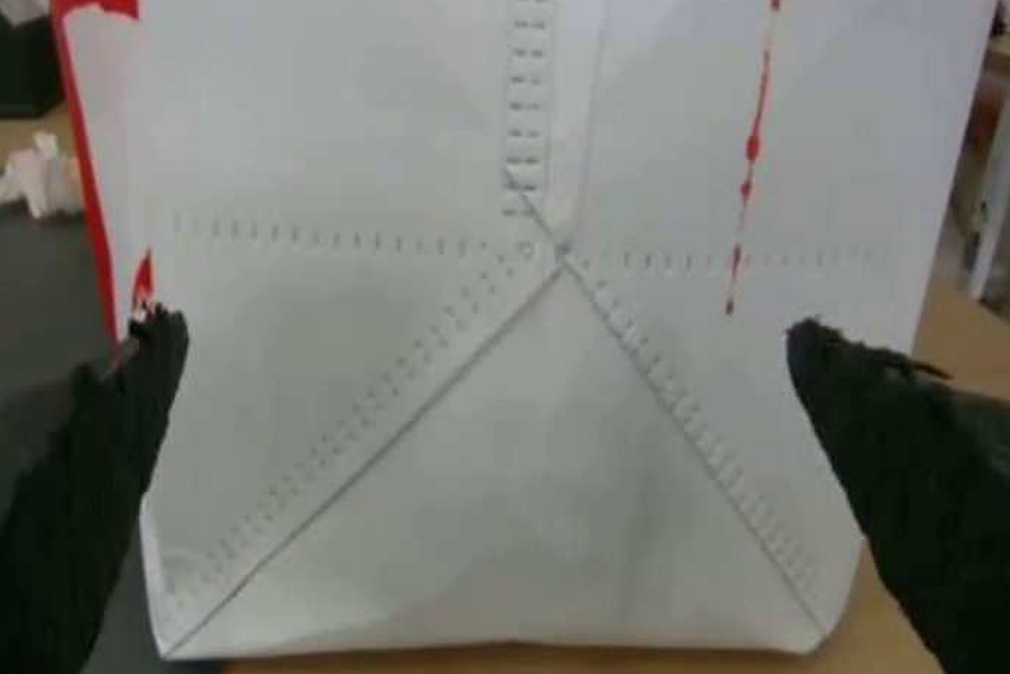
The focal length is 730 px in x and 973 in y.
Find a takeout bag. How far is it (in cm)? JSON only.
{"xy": [490, 117], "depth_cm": 16.3}
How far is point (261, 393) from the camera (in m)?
0.182
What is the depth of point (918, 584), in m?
0.097
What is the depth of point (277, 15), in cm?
16.2
